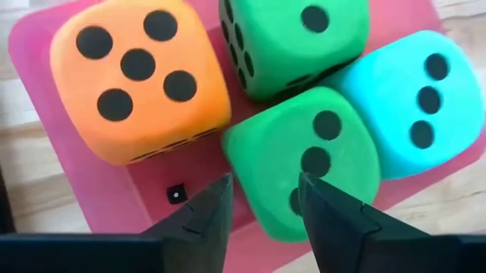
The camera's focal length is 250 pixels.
Of the teal die at (414, 102) and the orange die at (140, 80), which would the gripper's fingertips have to travel farther to reach?
Answer: The teal die
Horizontally, relative to the teal die at (414, 102), is the tiny dark bead at (175, 195) left or right in the picture?
Answer: Left
To get the teal die at (414, 102) to the tiny dark bead at (175, 195), which way does it have to go in the frame: down or up?
Answer: Down
Seen from the camera, does the tiny dark bead at (175, 195) have to move closer or farther to get over to the orange die at (140, 80)?
Answer: Closer
